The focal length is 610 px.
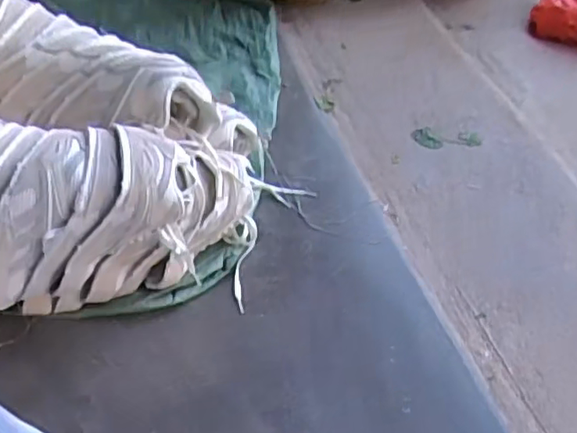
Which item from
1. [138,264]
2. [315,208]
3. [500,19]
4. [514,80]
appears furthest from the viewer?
[500,19]

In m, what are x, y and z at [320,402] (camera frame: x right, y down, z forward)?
(0.042, 0.243, 0.771)

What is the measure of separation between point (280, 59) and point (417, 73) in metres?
0.296

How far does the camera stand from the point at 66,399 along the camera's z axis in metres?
0.787

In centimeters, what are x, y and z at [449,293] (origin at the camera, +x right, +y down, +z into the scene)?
(24.8, 11.8, 91.0)

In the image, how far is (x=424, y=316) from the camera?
2.867 feet

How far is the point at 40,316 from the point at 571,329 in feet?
2.516

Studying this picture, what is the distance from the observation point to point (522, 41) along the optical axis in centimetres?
143.1

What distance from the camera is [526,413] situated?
0.771 m

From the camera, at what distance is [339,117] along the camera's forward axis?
1210mm

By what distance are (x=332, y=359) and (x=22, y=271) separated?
39.6 centimetres

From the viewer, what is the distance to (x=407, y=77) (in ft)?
4.316

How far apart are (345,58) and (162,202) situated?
75.2cm

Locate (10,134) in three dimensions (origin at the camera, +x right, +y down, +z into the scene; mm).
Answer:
(-313, -90, 744)

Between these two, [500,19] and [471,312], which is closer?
[471,312]

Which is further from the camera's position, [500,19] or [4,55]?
[500,19]

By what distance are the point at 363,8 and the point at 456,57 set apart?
289 mm

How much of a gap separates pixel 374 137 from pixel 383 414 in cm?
57.5

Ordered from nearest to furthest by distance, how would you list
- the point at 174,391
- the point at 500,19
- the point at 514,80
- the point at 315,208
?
the point at 174,391 < the point at 315,208 < the point at 514,80 < the point at 500,19

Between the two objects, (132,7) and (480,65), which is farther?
(132,7)

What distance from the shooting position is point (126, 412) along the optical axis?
2.519ft

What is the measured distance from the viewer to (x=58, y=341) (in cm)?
86.3

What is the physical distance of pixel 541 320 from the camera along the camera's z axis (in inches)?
34.24
